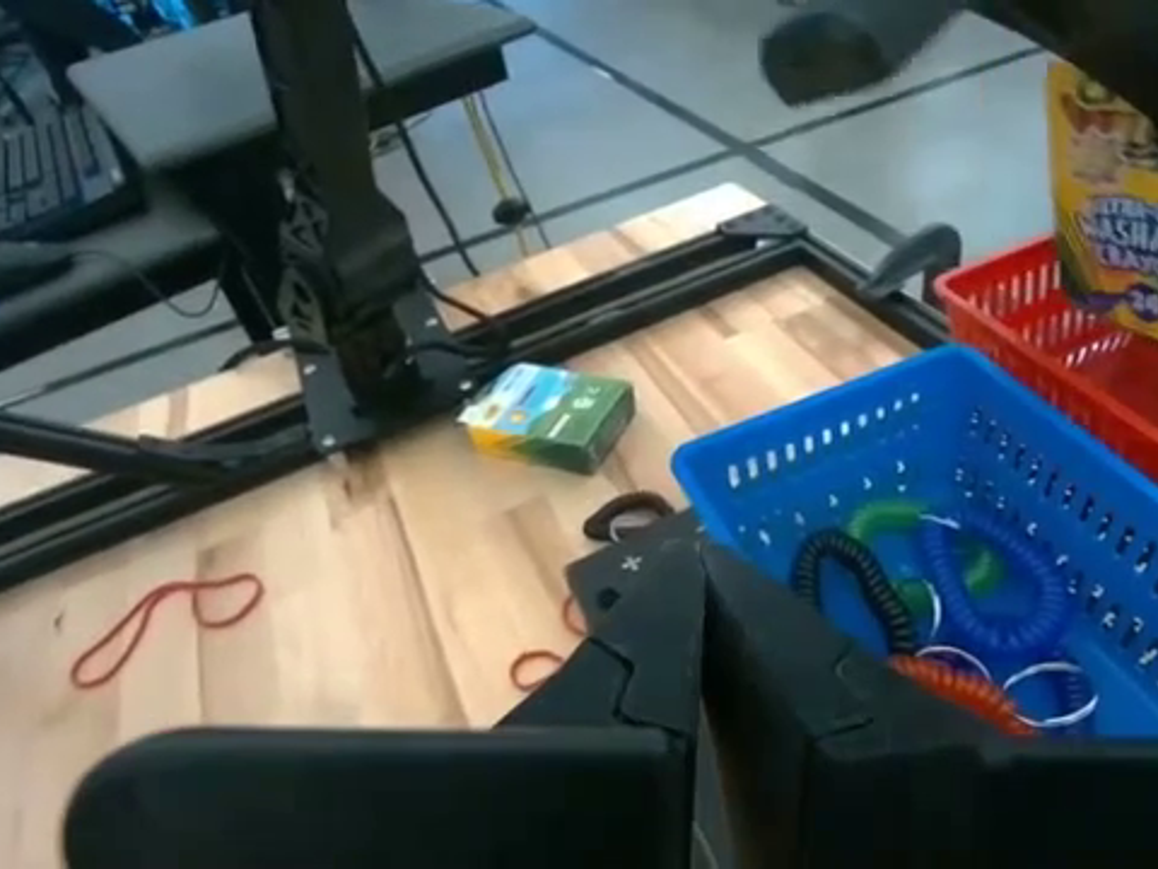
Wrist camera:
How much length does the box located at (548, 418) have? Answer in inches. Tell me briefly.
The estimated length of the box located at (548, 418) is 4.5in.

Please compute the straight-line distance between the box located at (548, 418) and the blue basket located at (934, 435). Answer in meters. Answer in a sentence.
The distance separating the box located at (548, 418) and the blue basket located at (934, 435) is roughly 0.311m.

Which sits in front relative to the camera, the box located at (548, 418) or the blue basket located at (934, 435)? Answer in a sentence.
Of the box located at (548, 418) and the blue basket located at (934, 435), the lower depth value goes to the blue basket.

